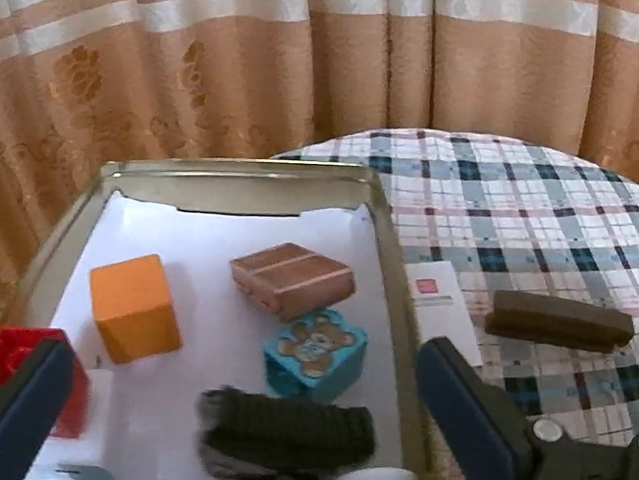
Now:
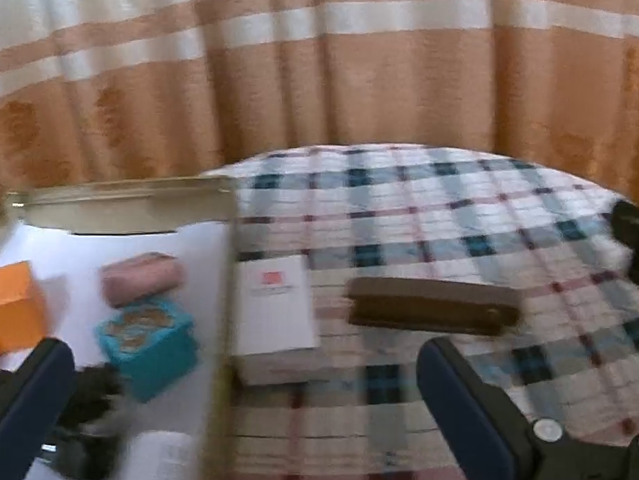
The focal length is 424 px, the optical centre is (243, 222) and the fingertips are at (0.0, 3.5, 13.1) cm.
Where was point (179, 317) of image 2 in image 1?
[356, 334]
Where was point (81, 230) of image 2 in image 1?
[189, 207]
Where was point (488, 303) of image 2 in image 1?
[605, 324]
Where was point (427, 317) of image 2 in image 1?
[552, 331]
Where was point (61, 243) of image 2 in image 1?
[168, 222]
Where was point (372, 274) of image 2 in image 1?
[501, 282]
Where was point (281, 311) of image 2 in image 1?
[441, 325]
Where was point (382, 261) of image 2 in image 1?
[505, 267]
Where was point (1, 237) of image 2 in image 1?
[96, 212]
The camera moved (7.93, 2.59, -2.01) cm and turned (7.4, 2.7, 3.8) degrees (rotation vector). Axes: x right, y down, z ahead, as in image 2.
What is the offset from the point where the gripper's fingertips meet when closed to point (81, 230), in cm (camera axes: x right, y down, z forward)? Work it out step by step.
Match in image 1: (189, 207)
Lens distortion: too large to triangulate
Estimated depth ≈ 33.1 cm
Right of the camera ≈ -13.3 cm
Down from the camera ≈ 0.7 cm
From the fingertips = (right, down, depth) - fingertips = (-13.3, 0.7, 33.1) - (0.0, 3.5, 13.1) = (-13.3, -2.8, 20.0) cm
Would the fingertips close on that exact spot? no
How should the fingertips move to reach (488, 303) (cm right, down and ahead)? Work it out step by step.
Match in image 1: (605, 324)
Lens distortion: too large to triangulate
Estimated depth ≈ 19.1 cm
Right of the camera ≈ 12.8 cm
Down from the camera ≈ 4.2 cm
From the fingertips = (right, down, depth) - fingertips = (12.8, 4.2, 19.1) - (0.0, 3.5, 13.1) = (12.8, 0.7, 6.0) cm
Would the fingertips close on that exact spot? no
